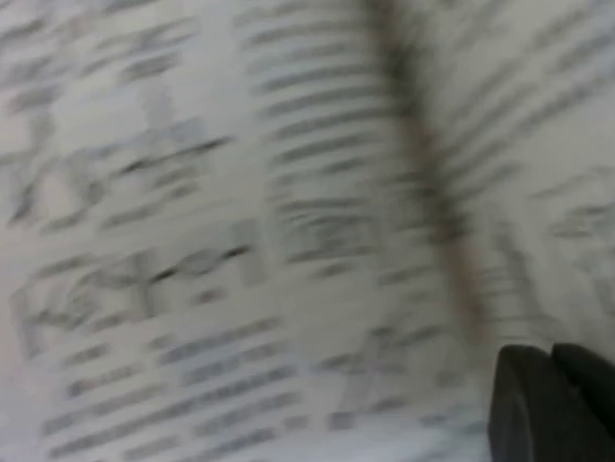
Question: I'm trying to figure out if the spot at pixel (546, 436) or the spot at pixel (495, 431) is closer to the camera. Which?
Answer: the spot at pixel (546, 436)

Question: Between the spot at pixel (140, 398) and the spot at pixel (517, 456), which is nearer the lens?
Answer: the spot at pixel (517, 456)

Question: Which one's further back, the spot at pixel (152, 410) or the spot at pixel (571, 409)?
Answer: the spot at pixel (152, 410)

Question: Check whether the distance from the camera to the spot at pixel (144, 378) exceeds 200 millimeters.
Answer: no

